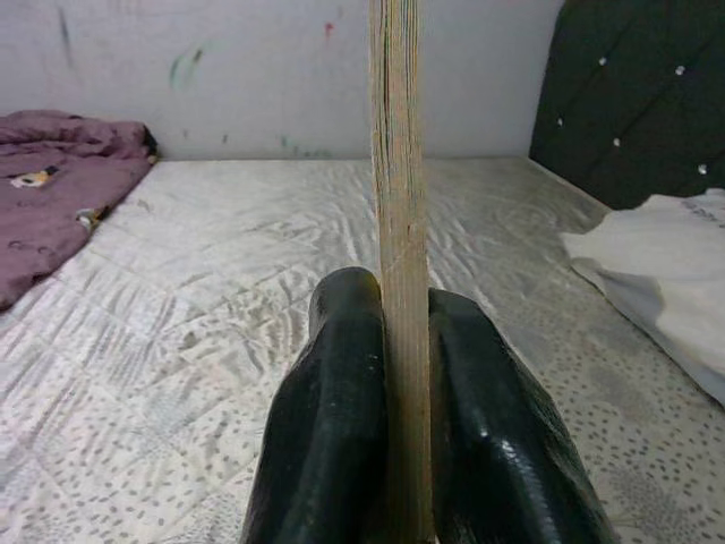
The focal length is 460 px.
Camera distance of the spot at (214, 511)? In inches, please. It's about 17.9 inches away.
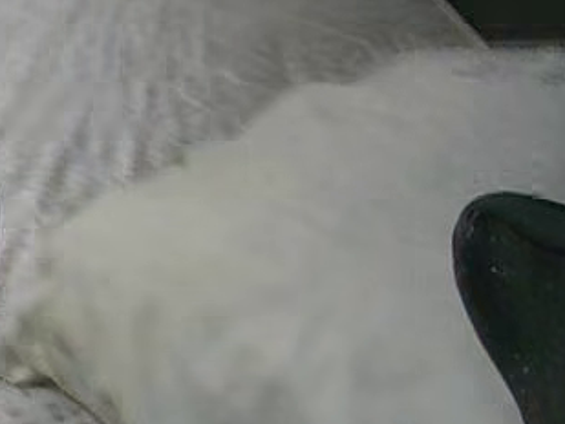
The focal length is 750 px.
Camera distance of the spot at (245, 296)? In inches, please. It's about 14.6 inches away.
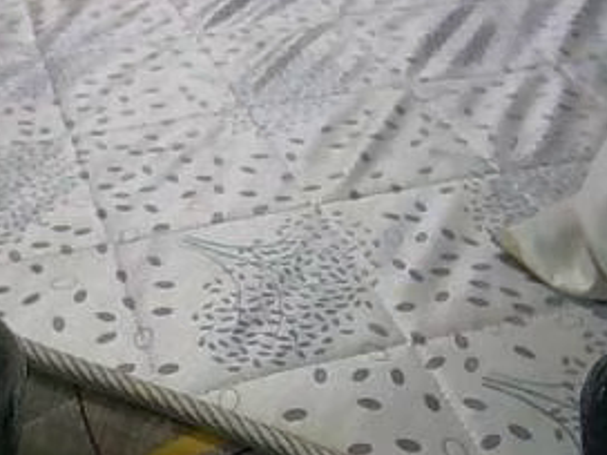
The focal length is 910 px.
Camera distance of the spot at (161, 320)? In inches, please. It's about 14.3 inches away.
